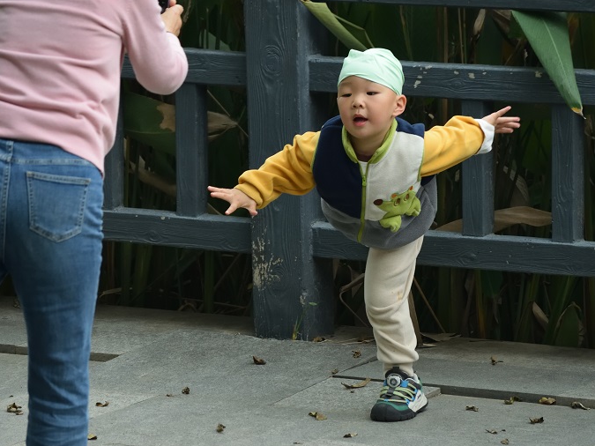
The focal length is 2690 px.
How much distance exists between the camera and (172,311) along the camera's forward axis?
11436 millimetres

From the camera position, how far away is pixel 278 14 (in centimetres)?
1004

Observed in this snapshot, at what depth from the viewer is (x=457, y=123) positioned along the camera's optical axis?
8.54m

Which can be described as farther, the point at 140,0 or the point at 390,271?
the point at 390,271

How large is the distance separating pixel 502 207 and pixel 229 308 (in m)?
1.62

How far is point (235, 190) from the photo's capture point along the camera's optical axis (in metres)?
8.10

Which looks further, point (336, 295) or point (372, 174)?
point (336, 295)

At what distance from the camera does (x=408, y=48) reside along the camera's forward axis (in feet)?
33.9

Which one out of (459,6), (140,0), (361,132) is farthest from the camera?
(459,6)

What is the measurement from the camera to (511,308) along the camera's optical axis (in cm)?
1056

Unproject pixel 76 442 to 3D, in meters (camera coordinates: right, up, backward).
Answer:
(-0.48, -0.47, -5.82)

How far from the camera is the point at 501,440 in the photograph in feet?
26.2

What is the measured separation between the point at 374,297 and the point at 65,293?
299cm

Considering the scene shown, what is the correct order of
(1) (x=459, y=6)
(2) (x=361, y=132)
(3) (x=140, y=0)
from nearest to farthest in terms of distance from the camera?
(3) (x=140, y=0) → (2) (x=361, y=132) → (1) (x=459, y=6)

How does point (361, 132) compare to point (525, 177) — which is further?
point (525, 177)

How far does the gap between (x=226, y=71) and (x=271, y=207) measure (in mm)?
560

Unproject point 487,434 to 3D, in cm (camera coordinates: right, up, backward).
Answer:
(57, -64, -811)

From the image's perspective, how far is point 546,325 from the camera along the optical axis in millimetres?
10457

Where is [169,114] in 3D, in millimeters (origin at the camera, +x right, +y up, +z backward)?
(-515, 439, -10851)

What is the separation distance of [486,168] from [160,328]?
1770 millimetres

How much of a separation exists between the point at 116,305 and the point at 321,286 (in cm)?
156

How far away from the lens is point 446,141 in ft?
27.3

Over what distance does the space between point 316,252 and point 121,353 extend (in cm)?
84
